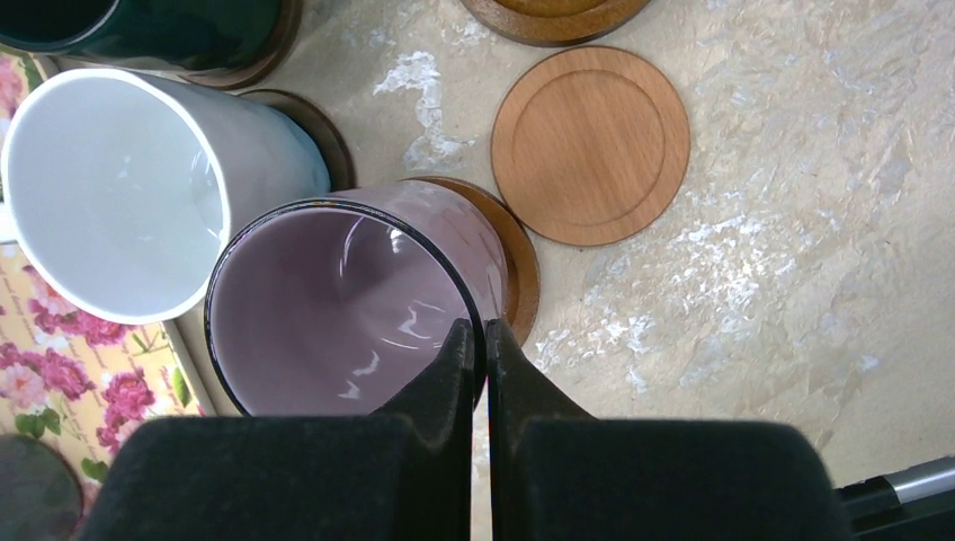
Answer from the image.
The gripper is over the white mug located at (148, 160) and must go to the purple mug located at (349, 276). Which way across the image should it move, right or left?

Right

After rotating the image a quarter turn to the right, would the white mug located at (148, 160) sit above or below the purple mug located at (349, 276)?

Above

